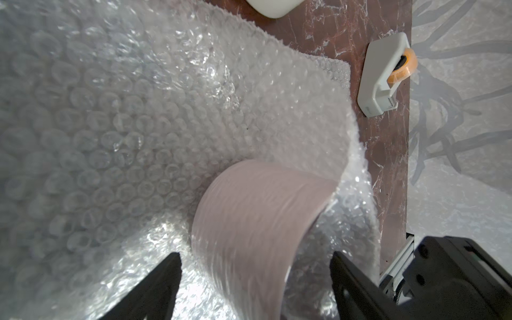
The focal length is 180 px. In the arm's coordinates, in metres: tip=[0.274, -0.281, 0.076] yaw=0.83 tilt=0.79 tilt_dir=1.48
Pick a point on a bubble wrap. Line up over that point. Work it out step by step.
Bubble wrap: pixel (148, 92)
Going straight down, the gripper lands at: (206, 224)
Gap right in the image ≈ -0.039 m
Gap up in the image ≈ 0.090 m
Image right, in the arm's axes = (cos(yaw), sin(yaw)) = (cos(0.83), sin(0.83)) = (0.675, 0.738)
Image up, in the arm's axes = (-sin(yaw), cos(yaw)) = (-0.738, 0.675)
Move = gap right × image right + gap up × image up = -0.039 × (0.675, 0.738) + 0.090 × (-0.738, 0.675) = (-0.093, 0.032) m
New position = tip + move = (0.274, -0.281) + (-0.093, 0.032) = (0.181, -0.249) m
Length of the move = √((-0.093)² + 0.032²) = 0.098 m
Lined up before moving (within 0.02 m)? 0.098 ≥ 0.02, so no
